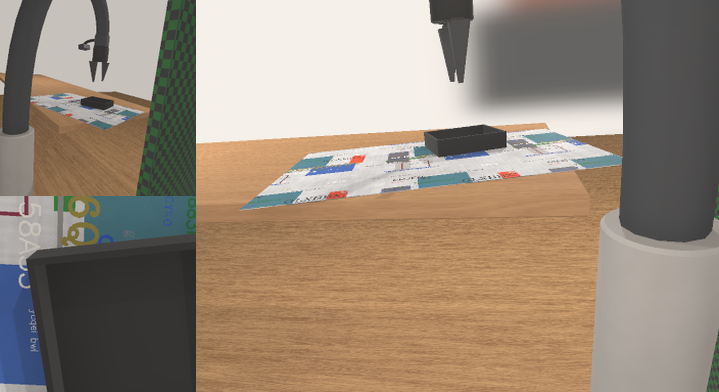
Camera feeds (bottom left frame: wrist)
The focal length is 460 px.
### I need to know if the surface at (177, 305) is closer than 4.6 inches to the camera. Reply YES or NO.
NO.

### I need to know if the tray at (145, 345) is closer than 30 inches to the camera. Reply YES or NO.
YES.

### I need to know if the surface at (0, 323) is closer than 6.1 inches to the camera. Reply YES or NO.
NO.

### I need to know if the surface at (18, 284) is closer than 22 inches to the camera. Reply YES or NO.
YES.

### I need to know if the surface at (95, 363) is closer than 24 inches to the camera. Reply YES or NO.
YES.

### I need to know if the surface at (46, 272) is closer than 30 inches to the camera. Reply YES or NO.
YES.

